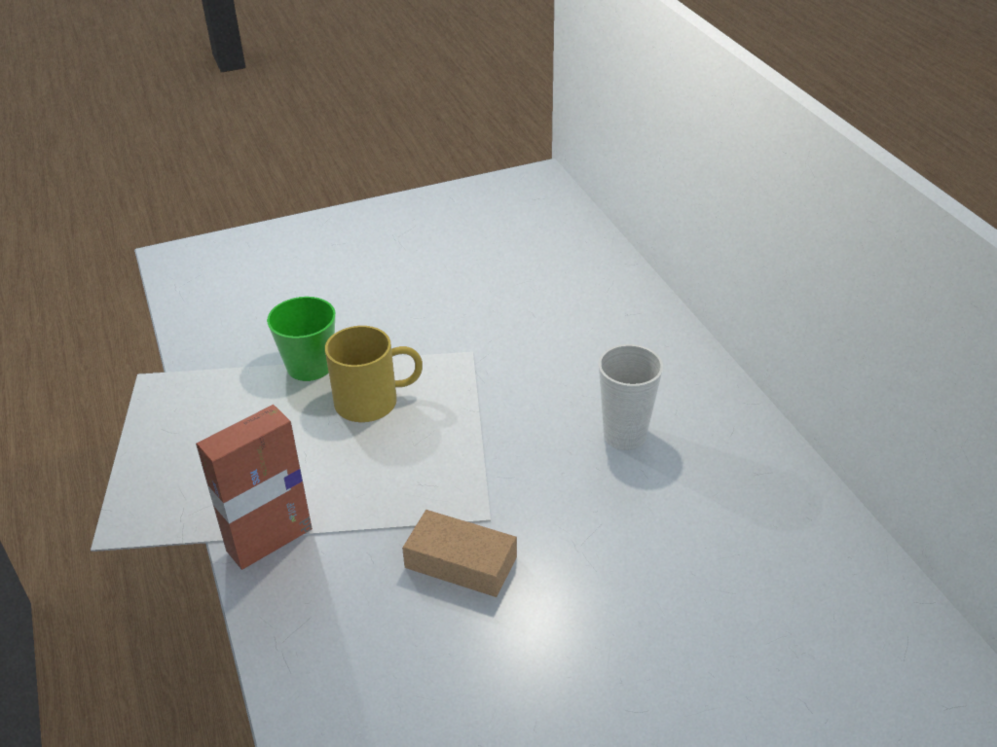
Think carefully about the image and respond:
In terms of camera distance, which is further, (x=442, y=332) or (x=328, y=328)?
(x=442, y=332)

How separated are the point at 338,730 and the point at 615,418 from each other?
47.5 centimetres

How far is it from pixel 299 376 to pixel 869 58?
10.062ft

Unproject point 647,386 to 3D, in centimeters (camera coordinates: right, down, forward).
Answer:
(17.0, 1.5, 121.4)

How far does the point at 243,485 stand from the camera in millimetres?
1093

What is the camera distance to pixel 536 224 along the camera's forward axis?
1676 mm

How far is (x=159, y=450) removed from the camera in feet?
4.265

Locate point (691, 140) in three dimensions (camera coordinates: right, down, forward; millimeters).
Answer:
(249, -300, 1373)

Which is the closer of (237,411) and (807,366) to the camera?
(807,366)

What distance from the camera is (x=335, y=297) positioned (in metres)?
1.539

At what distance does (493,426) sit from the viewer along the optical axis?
1326mm

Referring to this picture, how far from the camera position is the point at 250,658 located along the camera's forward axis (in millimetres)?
1074

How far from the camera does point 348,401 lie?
131.2cm

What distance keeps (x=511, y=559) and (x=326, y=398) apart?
1.195 feet

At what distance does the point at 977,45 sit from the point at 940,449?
331.0cm

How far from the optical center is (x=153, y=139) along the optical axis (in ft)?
11.198

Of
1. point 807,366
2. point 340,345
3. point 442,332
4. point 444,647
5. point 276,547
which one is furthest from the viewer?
point 442,332
